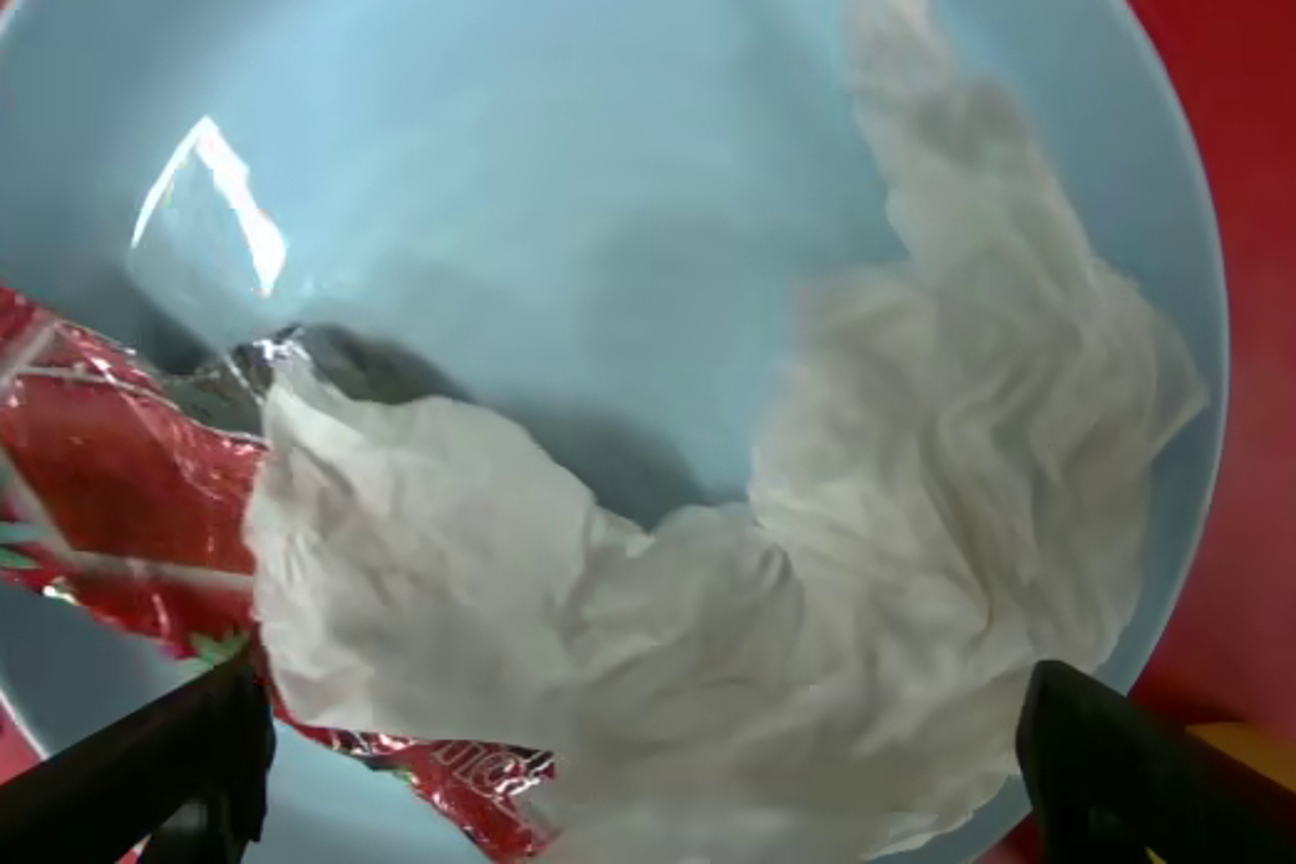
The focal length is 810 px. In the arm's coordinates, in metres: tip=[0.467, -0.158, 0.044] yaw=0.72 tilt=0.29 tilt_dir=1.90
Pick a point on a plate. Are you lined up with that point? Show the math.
Plate: pixel (527, 170)
Going straight down, the gripper lands at: (622, 596)
Offset right in the image ≈ -0.014 m
Offset up in the image ≈ 0.066 m
Image right, in the arm's axes = (cos(yaw), sin(yaw)) = (cos(0.72), sin(0.72)) = (0.752, 0.659)
Image up, in the arm's axes = (-sin(yaw), cos(yaw)) = (-0.659, 0.752)
Move = offset right × image right + offset up × image up = -0.014 × (0.752, 0.659) + 0.066 × (-0.659, 0.752) = (-0.054, 0.040) m
New position = tip + move = (0.467, -0.158) + (-0.054, 0.040) = (0.413, -0.118) m
Distance to move = √((-0.054)² + 0.040²) = 0.067 m
Lined up (within 0.02 m)? 0.067 ≥ 0.02, so no
